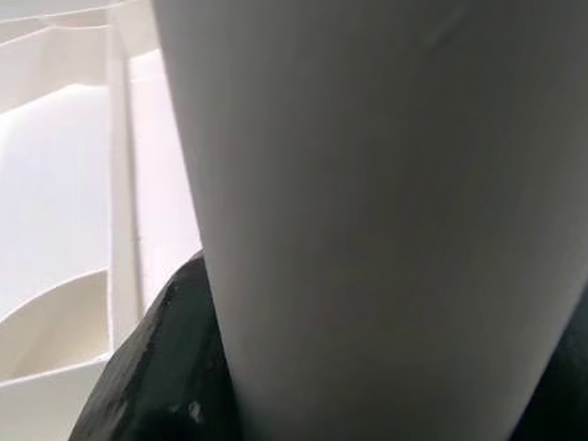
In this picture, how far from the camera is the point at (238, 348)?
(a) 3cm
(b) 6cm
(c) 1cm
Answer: (b)
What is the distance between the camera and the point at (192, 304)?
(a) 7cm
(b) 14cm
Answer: (a)
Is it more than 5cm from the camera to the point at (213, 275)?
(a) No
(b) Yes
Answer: (b)
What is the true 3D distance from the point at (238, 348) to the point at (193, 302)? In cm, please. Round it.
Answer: 1cm
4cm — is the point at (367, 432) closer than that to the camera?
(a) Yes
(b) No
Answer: (b)
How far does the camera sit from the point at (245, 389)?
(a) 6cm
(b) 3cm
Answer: (a)
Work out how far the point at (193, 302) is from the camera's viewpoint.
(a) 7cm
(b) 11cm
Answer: (a)
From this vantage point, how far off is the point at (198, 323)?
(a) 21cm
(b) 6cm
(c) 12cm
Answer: (b)
